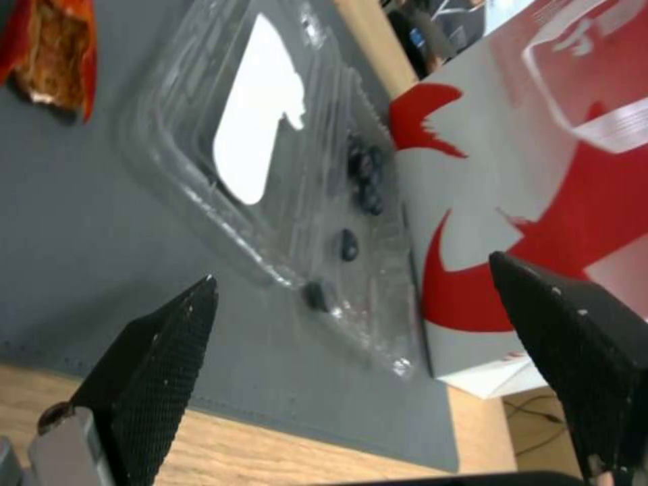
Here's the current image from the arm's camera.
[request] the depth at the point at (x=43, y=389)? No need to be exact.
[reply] 0.08 m
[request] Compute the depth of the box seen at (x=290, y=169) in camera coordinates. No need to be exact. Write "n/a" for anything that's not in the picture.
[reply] 0.20 m
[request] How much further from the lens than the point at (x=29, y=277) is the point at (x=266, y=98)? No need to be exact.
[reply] 0.11 m
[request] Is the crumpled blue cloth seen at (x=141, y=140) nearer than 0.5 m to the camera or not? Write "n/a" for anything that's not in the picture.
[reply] n/a
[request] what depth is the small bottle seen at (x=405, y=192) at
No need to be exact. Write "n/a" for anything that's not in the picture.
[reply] n/a
